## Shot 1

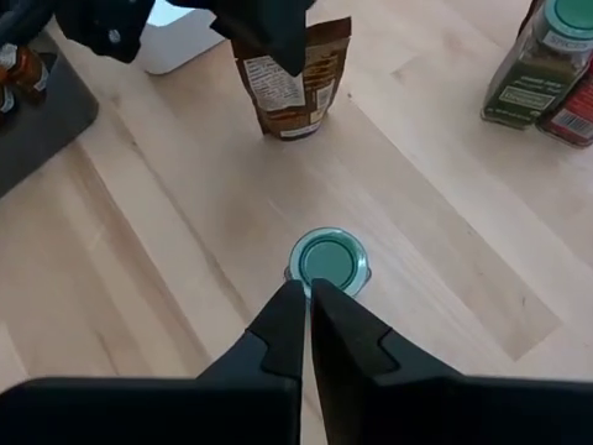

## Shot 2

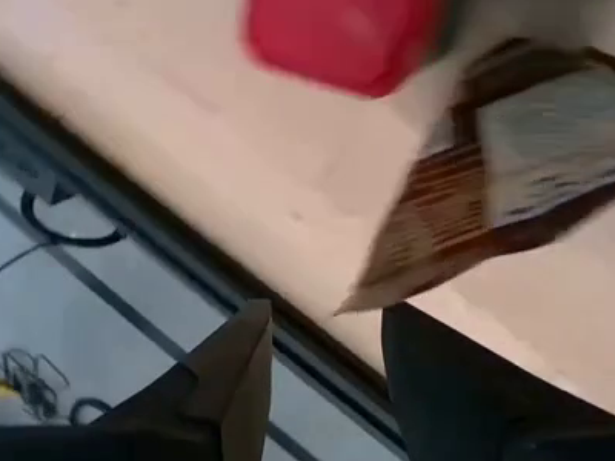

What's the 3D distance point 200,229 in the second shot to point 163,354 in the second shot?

About 1561 mm

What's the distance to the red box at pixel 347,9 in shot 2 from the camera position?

About 117 mm

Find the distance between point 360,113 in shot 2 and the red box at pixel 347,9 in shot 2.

About 93 mm

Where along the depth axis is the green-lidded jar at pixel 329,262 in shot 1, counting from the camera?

About 229 mm

